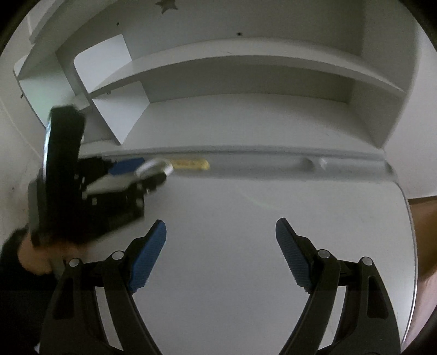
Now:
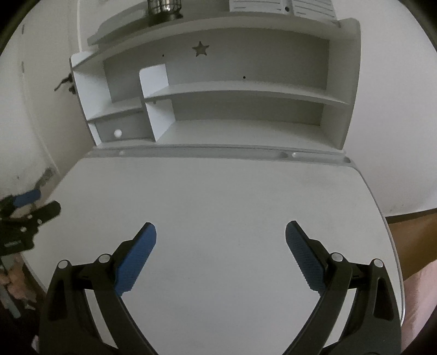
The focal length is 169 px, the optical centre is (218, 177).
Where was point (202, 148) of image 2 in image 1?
[179, 154]
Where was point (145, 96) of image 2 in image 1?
[90, 90]
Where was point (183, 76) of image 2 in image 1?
[148, 45]
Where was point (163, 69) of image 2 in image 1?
[120, 41]
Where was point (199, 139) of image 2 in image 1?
[176, 135]
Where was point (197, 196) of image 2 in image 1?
[171, 255]
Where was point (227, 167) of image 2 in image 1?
[217, 197]
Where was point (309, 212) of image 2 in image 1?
hidden
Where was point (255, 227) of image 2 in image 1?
[255, 311]
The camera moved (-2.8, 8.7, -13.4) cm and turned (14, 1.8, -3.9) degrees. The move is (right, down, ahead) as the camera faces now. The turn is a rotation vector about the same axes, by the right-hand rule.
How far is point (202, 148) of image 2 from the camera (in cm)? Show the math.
Same point in image 1: (179, 154)
Lens distortion: small
With the camera's turn undone = (179, 154) rotated by (-14, -1.8, 3.9) degrees = (174, 193)
Disparity in y = 193 - 148 = 45 px
Pixels from centre = 193 - 177 = 16 px
Depth = (focal length * move down - pixels from centre * move ahead) / disparity = (169 * 8.7 - 16 * (-13.4)) / 45 = (1470.3 - (-214.4)) / 45 = 1684.7 / 45 = 37.4 cm
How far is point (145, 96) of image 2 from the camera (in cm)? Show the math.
Same point in image 1: (90, 90)
Lens distortion: too large to triangulate
Depth ~ 34.0 cm
